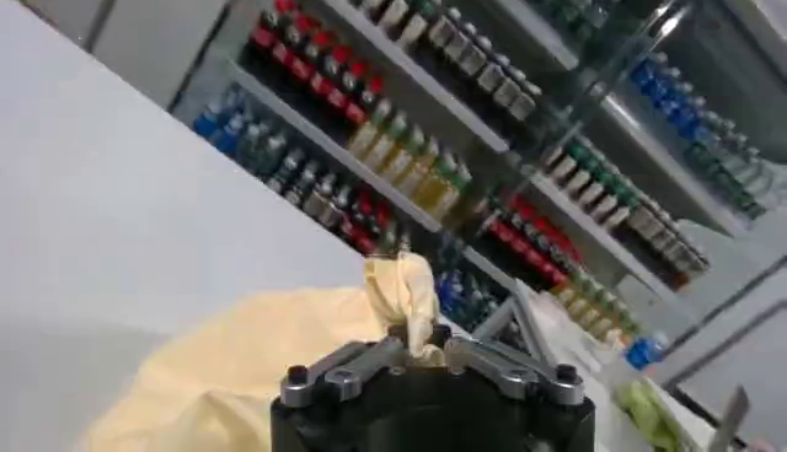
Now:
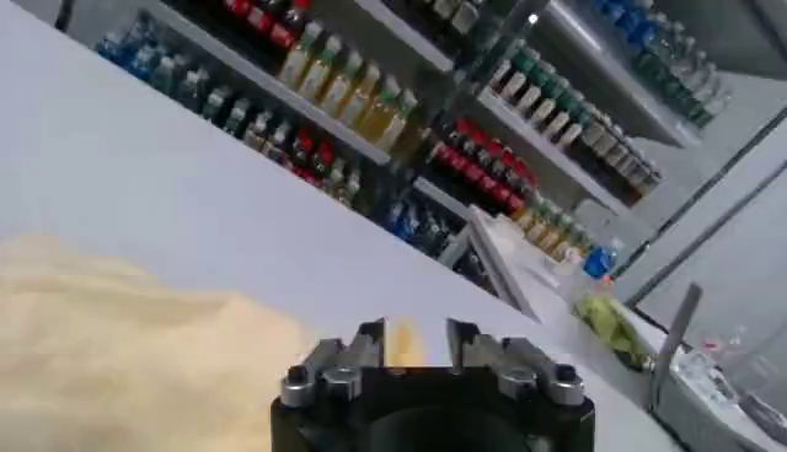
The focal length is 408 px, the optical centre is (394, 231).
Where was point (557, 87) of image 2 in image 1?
[606, 173]
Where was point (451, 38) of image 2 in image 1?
[508, 123]
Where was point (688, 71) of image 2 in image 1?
[740, 166]
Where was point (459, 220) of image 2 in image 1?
[502, 290]
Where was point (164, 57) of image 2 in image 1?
[251, 123]
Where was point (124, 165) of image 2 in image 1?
[260, 270]
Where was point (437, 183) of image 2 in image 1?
[483, 253]
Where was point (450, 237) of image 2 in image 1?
[492, 305]
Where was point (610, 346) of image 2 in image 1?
[651, 443]
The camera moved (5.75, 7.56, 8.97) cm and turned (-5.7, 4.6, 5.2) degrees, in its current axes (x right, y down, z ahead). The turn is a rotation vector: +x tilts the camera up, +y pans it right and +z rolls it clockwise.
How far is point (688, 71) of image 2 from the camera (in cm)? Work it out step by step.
Same point in image 1: (740, 166)
Lens distortion: small
With the camera's turn undone = (740, 166) rotated by (5.7, -4.6, -5.2) degrees = (686, 100)
Parallax in y = 100 - 71 = 29 px
Pixels from centre = 100 - 231 = -131 px
Depth = (focal length * move down - pixels from centre * move ahead) / parallax = (408 * 7.56 - (-131) * 8.97) / 29 = (3084.48 - (-1175.07)) / 29 = 4259.55 / 29 = 146.9 cm
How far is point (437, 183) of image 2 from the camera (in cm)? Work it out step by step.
Same point in image 1: (483, 253)
Lens distortion: small
With the camera's turn undone = (483, 253) rotated by (5.7, -4.6, -5.2) degrees = (449, 206)
Parallax in y = 206 - 183 = 23 px
Pixels from centre = 206 - 231 = -25 px
Depth = (focal length * move down - pixels from centre * move ahead) / parallax = (408 * 7.56 - (-25) * 8.97) / 23 = (3084.48 - (-224.25)) / 23 = 3308.73 / 23 = 143.9 cm
